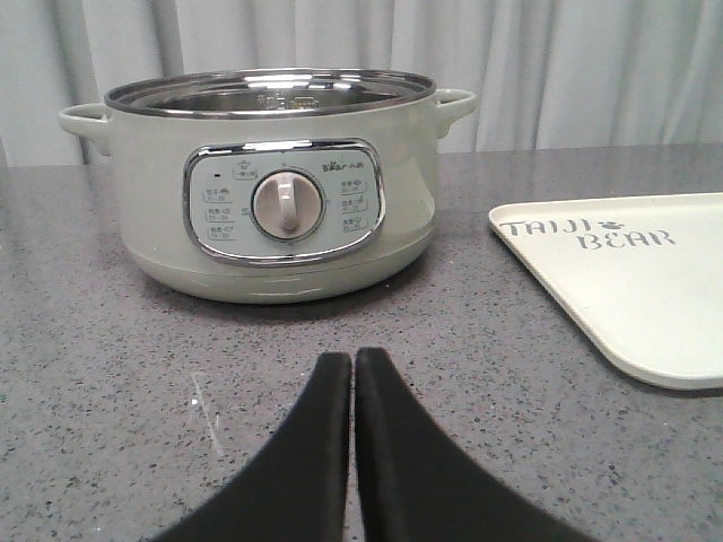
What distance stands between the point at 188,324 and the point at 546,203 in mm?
340

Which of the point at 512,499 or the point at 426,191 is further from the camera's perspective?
the point at 426,191

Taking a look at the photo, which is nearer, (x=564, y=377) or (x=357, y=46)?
(x=564, y=377)

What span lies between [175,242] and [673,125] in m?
0.728

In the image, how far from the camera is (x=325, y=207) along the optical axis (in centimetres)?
32.6

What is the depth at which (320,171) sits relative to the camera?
319 mm

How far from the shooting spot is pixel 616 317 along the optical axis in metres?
0.348

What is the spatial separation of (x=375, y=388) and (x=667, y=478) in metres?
0.208

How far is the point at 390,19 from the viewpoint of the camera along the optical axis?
71.5 cm

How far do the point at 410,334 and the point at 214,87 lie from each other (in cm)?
28.5

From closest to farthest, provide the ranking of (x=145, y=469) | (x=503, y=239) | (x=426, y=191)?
(x=145, y=469) < (x=426, y=191) < (x=503, y=239)

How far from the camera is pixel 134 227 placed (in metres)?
0.369

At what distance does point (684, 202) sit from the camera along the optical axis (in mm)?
531

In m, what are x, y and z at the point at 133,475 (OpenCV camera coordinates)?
(-0.094, 0.101, 0.249)

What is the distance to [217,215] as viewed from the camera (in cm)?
32.2

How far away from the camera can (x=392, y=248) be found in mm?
369

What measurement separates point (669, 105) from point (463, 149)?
0.285 meters

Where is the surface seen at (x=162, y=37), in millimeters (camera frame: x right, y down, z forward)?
(-236, -266, 715)

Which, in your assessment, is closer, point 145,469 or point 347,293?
point 145,469

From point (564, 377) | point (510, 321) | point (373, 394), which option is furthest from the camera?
point (510, 321)

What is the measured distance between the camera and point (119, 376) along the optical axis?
1.037 ft

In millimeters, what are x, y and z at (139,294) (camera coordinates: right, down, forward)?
(-151, 34, 406)

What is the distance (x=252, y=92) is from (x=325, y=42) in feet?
0.802
